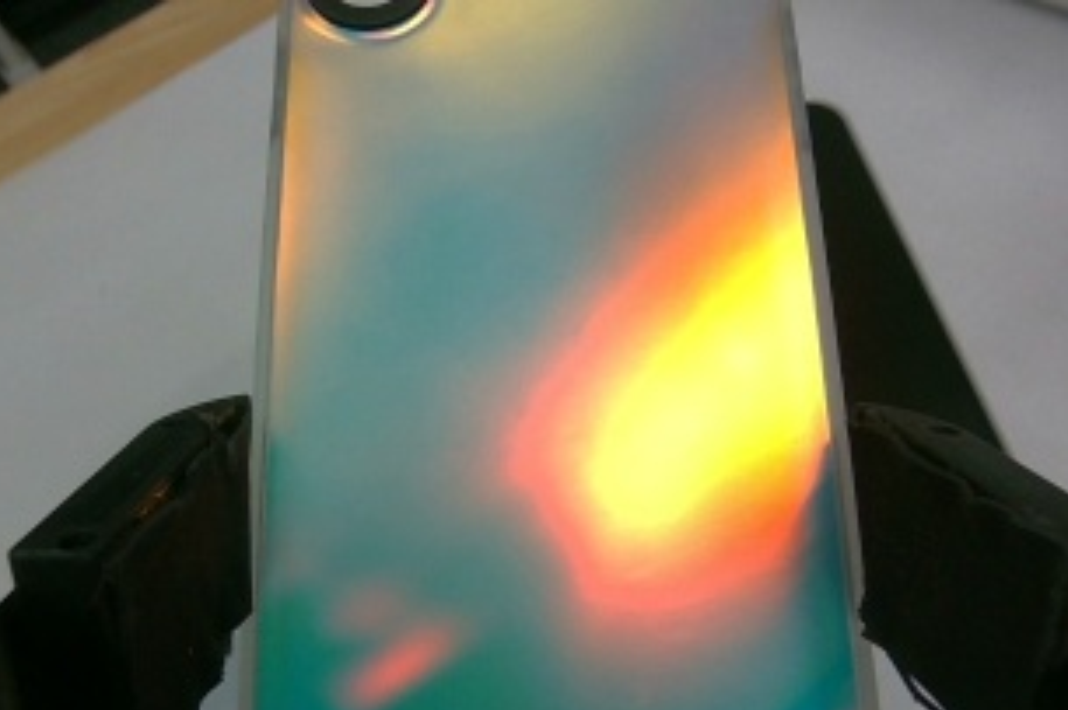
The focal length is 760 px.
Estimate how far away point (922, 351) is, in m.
0.206
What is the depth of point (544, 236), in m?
0.087
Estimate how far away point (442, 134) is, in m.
0.090
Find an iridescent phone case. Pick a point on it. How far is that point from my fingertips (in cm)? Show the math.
Where the fingertips would meet: pixel (545, 464), depth ≈ 11.2 cm
Iridescent phone case: pixel (558, 435), depth ≈ 8.2 cm
Ahead = object depth − fingertip depth = 8.2 − 11.2 = -3.0 cm
Right of the fingertips ≈ -0.1 cm
Down from the fingertips ≈ -0.5 cm
Distance = √(ahead² + right² + down²) = √((-3.0)² + (-0.1)² + (-0.5)²) = 3.0 cm
